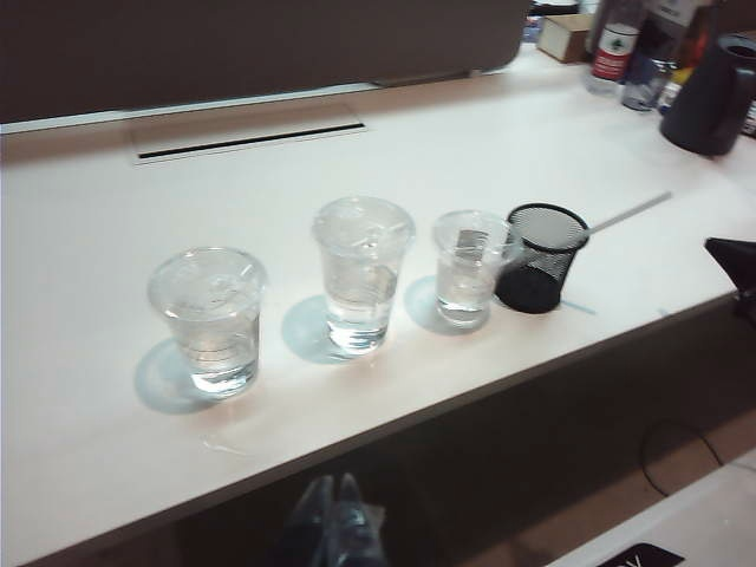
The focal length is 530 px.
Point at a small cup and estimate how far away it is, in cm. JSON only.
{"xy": [206, 292], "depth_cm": 45.0}
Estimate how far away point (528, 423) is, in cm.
138.1
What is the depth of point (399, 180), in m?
0.839
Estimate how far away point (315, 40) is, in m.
0.955
